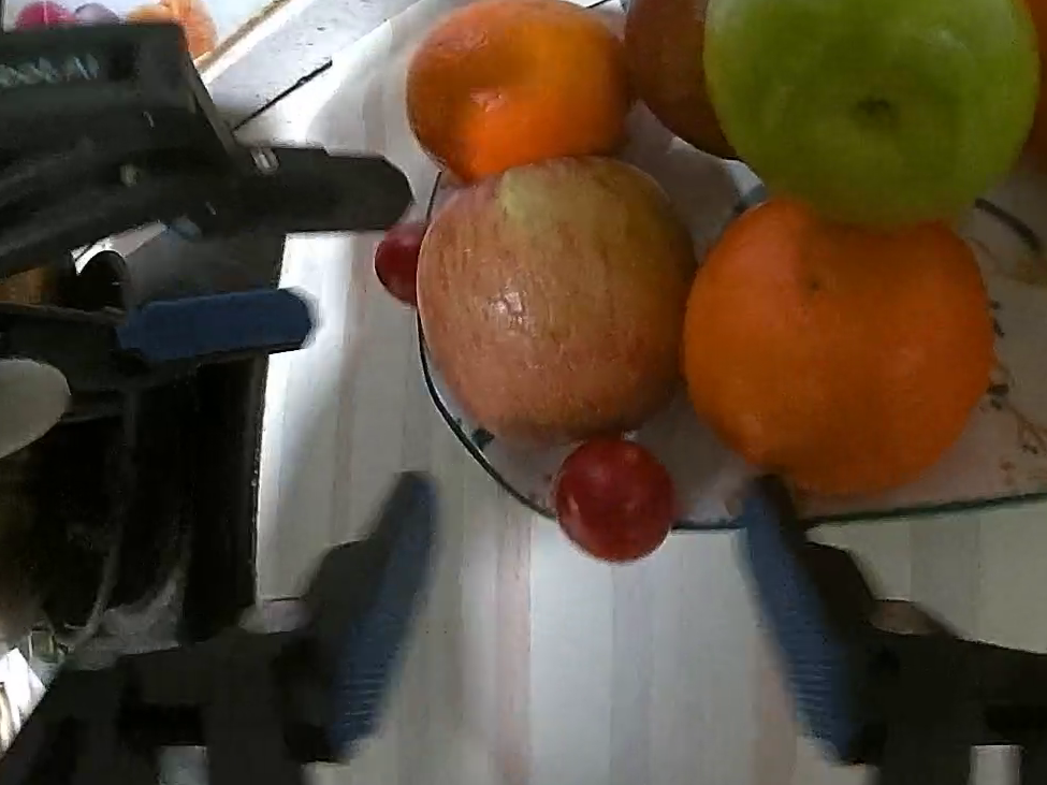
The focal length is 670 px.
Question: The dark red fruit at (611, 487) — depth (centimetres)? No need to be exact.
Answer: Roughly 12 cm.

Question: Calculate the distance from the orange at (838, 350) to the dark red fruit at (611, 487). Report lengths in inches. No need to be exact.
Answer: Roughly 2 in.

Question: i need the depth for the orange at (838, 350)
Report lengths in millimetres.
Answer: Roughly 106 mm.

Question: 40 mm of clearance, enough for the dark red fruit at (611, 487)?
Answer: Yes.

